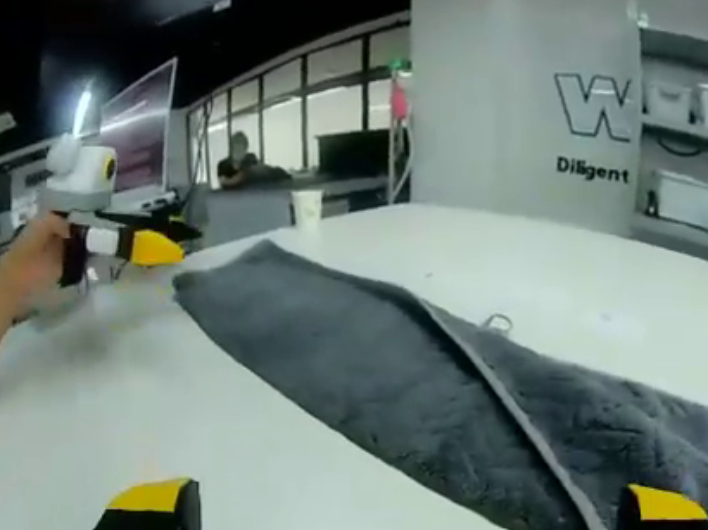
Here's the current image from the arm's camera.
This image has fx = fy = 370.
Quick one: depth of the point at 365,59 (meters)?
3.594 m
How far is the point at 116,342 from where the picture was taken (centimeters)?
35.0 cm
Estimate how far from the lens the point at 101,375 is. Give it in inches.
11.2 in
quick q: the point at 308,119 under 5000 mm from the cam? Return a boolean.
true
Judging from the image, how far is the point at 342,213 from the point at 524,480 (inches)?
100.9 in
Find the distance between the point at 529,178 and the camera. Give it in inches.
93.0 in
